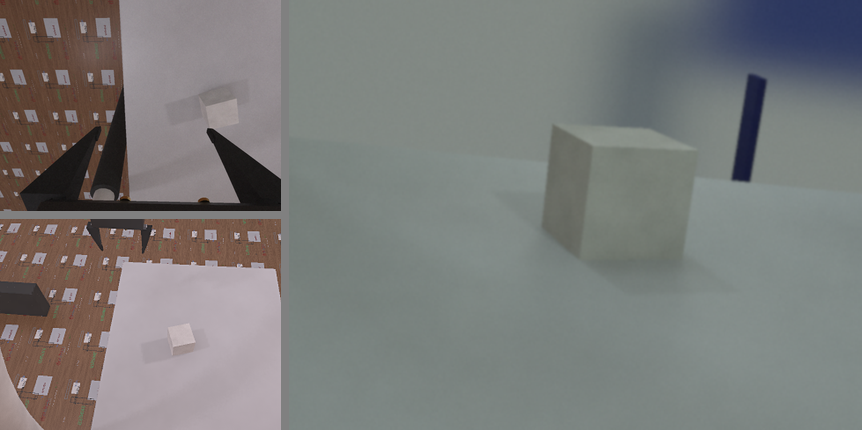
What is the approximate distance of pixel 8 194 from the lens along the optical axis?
2.01 meters

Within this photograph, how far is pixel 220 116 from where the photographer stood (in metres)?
0.36

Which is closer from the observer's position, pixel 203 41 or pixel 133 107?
pixel 203 41

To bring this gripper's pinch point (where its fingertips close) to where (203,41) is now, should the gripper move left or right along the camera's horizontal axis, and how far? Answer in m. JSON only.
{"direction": "right", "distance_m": 0.114}

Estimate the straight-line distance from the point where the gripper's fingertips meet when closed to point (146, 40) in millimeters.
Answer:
254

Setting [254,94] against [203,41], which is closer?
[203,41]

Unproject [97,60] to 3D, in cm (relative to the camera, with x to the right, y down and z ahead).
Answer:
(-30.7, -32.2, 127.7)

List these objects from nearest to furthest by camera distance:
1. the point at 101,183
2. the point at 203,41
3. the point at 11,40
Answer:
the point at 203,41 < the point at 101,183 < the point at 11,40

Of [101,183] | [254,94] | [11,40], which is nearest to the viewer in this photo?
[254,94]

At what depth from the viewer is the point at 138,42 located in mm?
357

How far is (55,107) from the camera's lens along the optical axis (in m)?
1.47

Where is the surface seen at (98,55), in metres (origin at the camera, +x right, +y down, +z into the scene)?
(-0.300, -0.352, 1.261)

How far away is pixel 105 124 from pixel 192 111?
1193 mm

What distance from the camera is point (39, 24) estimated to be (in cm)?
117.7

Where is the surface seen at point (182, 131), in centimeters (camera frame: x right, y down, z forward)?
(10.8, 6.5, 45.4)

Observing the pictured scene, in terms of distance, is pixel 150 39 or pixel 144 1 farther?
pixel 150 39

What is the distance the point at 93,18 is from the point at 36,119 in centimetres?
96.9

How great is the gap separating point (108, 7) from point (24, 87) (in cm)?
89.1

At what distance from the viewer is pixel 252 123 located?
43.8 centimetres

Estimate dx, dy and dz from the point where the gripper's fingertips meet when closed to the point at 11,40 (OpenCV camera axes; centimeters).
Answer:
(-90.4, -46.4, 108.1)

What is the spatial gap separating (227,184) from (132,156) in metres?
0.30

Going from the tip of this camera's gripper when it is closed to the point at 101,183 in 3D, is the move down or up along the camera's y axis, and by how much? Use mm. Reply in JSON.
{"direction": "down", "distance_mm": 214}

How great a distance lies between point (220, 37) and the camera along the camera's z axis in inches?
13.73

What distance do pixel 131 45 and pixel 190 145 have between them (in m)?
0.29

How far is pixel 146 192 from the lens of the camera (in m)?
0.57

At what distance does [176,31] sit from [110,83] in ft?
3.46

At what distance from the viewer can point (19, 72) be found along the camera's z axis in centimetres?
133.6
